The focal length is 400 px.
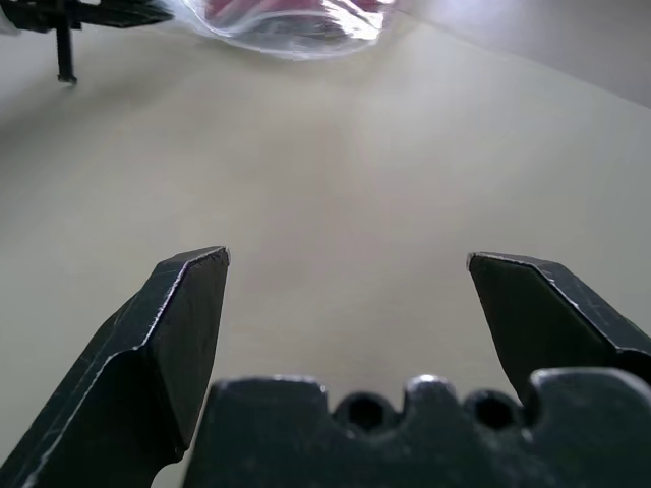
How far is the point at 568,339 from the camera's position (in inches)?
2.61

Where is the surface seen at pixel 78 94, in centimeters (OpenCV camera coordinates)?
(-19.0, -11.8, 31.2)

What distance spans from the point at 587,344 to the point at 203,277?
0.070 m

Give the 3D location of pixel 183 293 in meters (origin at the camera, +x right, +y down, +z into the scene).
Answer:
(-0.024, 0.009, 0.070)

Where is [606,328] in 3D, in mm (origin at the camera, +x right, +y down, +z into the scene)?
(44, 13, 61)

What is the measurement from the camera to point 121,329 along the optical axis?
0.060 m

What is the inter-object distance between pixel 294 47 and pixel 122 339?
1.023 ft

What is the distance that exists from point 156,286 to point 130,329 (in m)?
0.011

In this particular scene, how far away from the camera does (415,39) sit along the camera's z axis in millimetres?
313

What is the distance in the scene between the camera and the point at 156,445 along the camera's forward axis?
0.065 m

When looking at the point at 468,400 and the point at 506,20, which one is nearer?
the point at 468,400

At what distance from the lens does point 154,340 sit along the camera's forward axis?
5.9cm

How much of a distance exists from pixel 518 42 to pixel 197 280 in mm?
321

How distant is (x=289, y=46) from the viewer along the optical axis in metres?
0.321

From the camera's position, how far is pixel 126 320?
62mm

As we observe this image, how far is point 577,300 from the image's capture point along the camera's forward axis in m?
0.067

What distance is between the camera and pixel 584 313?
0.064m

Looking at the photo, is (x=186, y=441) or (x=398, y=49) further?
(x=398, y=49)

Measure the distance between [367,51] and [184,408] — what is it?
0.303 m

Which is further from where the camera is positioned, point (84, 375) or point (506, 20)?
point (506, 20)

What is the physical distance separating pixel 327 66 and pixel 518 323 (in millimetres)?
268
